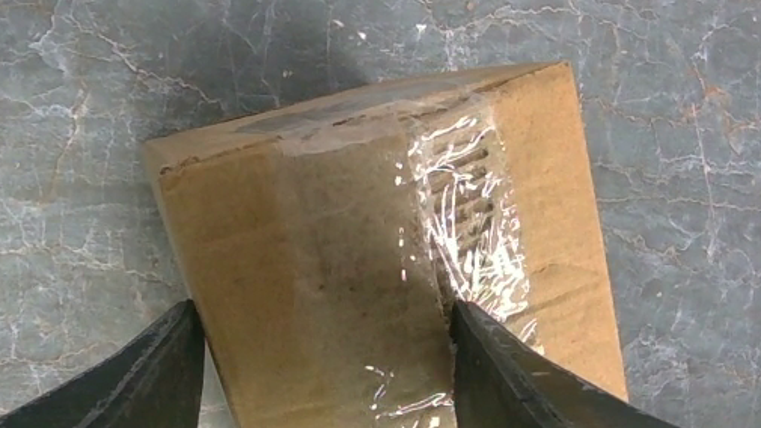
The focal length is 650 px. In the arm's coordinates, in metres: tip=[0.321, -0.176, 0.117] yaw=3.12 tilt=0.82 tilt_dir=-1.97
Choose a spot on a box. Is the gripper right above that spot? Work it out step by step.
Box: at (350, 205)
Going straight down, the gripper lands at: (327, 318)
Gap right in the image ≈ -0.001 m
Gap up in the image ≈ 0.027 m
Image right, in the arm's axes = (cos(yaw), sin(yaw)) = (cos(3.12), sin(3.12)) = (-1.000, 0.022)
Image up, in the arm's axes = (-sin(yaw), cos(yaw)) = (-0.022, -1.000)
Move = gap right × image right + gap up × image up = -0.001 × (-1.000, 0.022) + 0.027 × (-0.022, -1.000) = (0.000, -0.027) m
New position = tip + move = (0.321, -0.176) + (0.000, -0.027) = (0.321, -0.203) m
Distance to move = √(0.000² + (-0.027)²) = 0.027 m
Lined up (within 0.02 m)? 0.027 ≥ 0.02, so no
